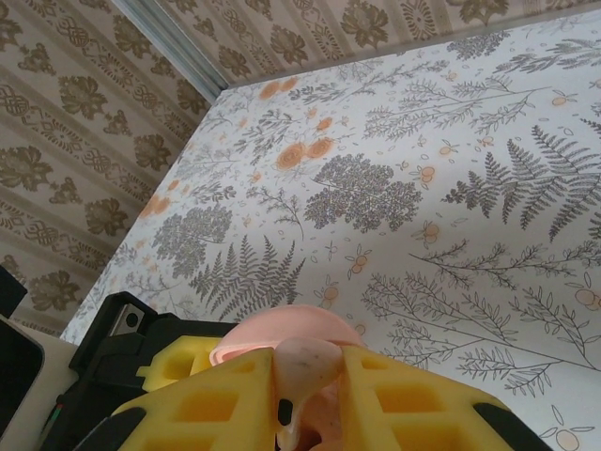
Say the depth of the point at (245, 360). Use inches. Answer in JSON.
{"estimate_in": 3.3}
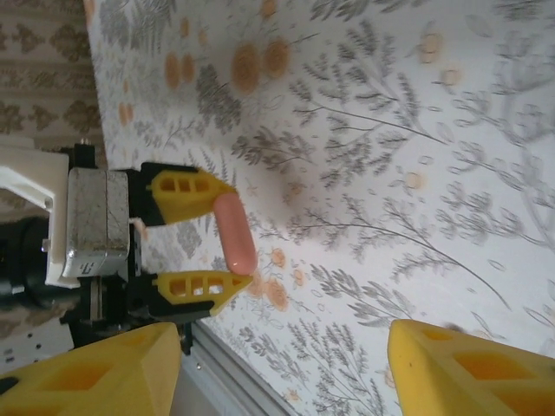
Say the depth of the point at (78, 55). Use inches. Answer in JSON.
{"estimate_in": 26.9}
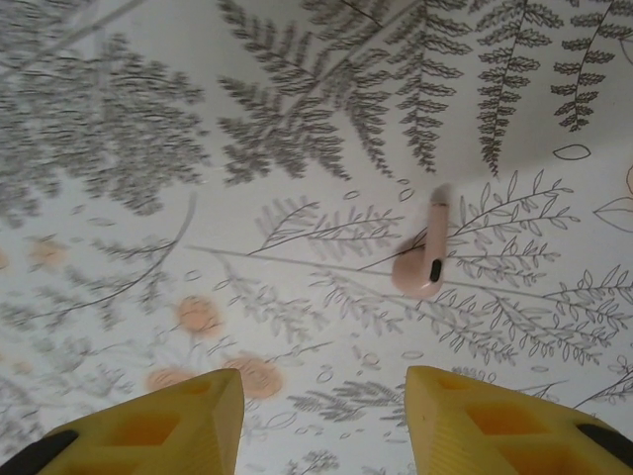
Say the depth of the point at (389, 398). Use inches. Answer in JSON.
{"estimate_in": 6.6}
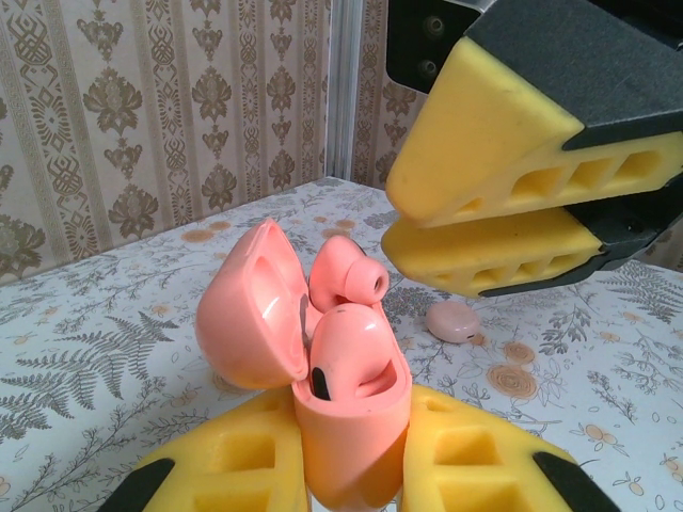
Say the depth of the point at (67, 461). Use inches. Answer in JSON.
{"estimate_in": 9.9}
